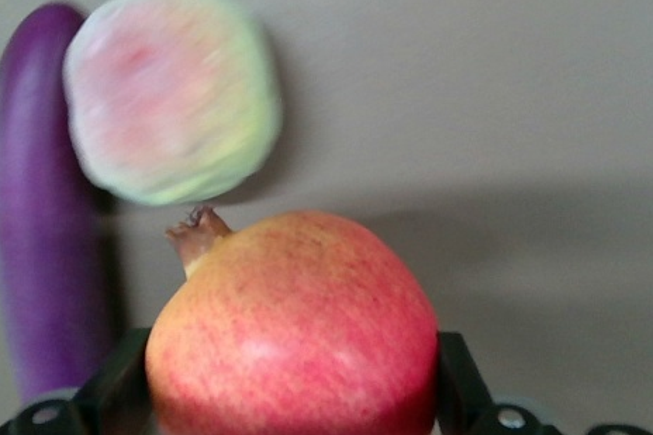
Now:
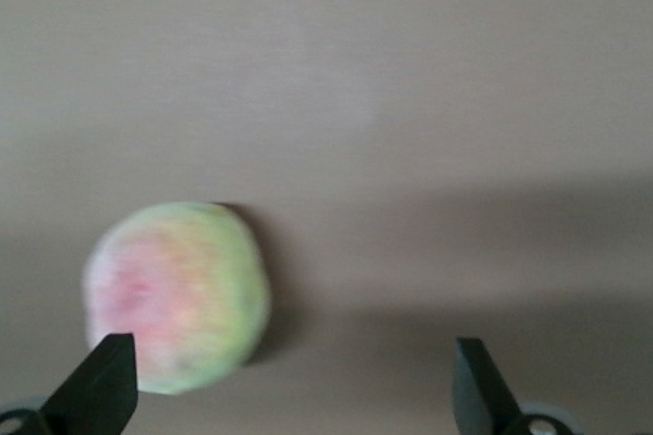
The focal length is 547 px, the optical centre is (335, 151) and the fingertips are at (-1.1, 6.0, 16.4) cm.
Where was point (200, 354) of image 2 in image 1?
[209, 136]
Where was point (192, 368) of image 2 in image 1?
[198, 153]
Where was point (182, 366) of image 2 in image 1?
[186, 149]
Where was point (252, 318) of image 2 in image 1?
[265, 115]
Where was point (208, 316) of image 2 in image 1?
[220, 92]
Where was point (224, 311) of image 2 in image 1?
[238, 91]
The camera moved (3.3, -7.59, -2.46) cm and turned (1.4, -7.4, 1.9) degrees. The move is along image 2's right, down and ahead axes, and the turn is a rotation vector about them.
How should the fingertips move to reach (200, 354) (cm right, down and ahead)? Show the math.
In image 1: (209, 136)
Lens distortion: small
Corrected for the turn = (209, 136) rotated by (-1.4, 7.4, -1.9) degrees = (281, 152)
Parallax in y = 152 − 354 = -202 px
Pixels from centre = 152 − 151 = 1 px
Depth = (focal length × move down − pixels from centre × move ahead) / parallax = (547 × (-7.59) − 1 × (-2.46)) / (-202) = (-4151.73 − (-2.46)) / (-202) = -4149.27 / (-202) = 20.5 cm
Right of the camera = (x − centre x) × depth / focal length = (200 − 335) × 20.5 / 547 = -5.1 cm
Down from the camera = (y − centre y) × depth / focal length = (354 − 151) × 20.5 / 547 = 7.6 cm
Offset = (right, down, depth) − fingertips = (-5.1, 7.6, 20.5) − (-1.1, 6.0, 16.4) = (-4.0, 1.6, 4.1) cm
If I closed now, would that point be between the fingertips? no
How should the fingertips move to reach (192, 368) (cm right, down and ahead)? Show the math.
In image 1: (198, 153)
Lens distortion: small
Corrected for the turn = (198, 153) rotated by (-1.4, 7.4, -1.9) degrees = (271, 169)
Parallax in y = 169 − 368 = -199 px
Pixels from centre = 169 − 151 = 18 px
Depth = (focal length × move down − pixels from centre × move ahead) / parallax = (547 × (-7.59) − 18 × (-2.46)) / (-199) = (-4151.73 − (-44.28)) / (-199) = -4107.45 / (-199) = 20.6 cm
Right of the camera = (x − centre x) × depth / focal length = (192 − 335) × 20.6 / 547 = -5.4 cm
Down from the camera = (y − centre y) × depth / focal length = (368 − 151) × 20.6 / 547 = 8.2 cm
Offset = (right, down, depth) − fingertips = (-5.4, 8.2, 20.6) − (-1.1, 6.0, 16.4) = (-4.3, 2.2, 4.2) cm
If I closed now, would that point be between the fingertips? no
